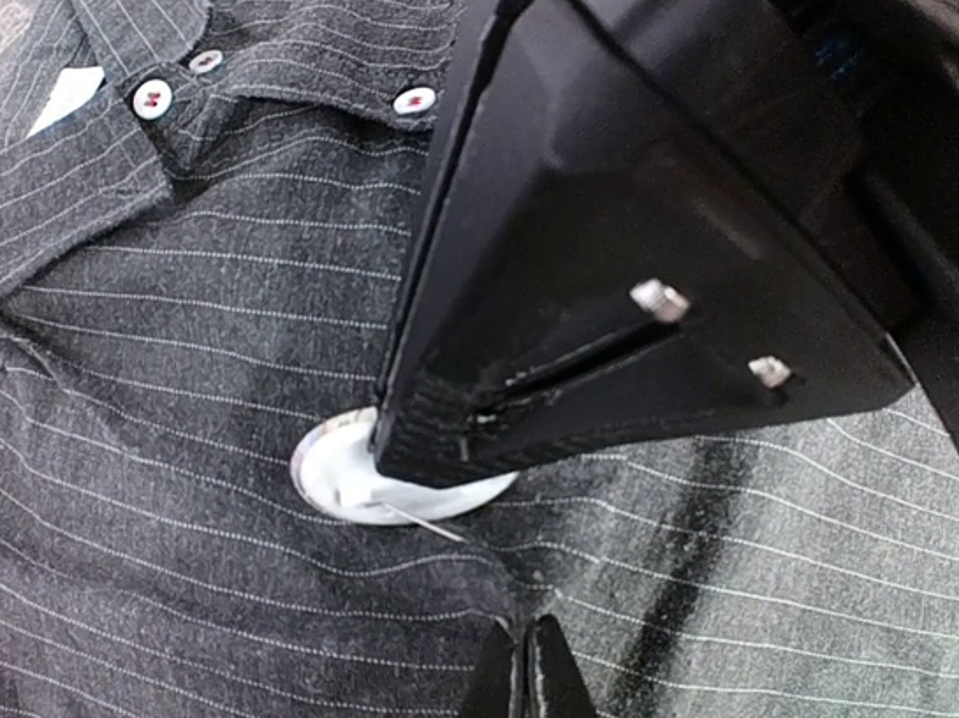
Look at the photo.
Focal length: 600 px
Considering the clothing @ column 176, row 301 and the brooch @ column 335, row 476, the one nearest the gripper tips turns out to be the brooch.
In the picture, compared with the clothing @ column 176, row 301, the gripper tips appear lower.
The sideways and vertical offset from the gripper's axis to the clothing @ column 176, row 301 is 8.2 cm to the left and 3.9 cm up.
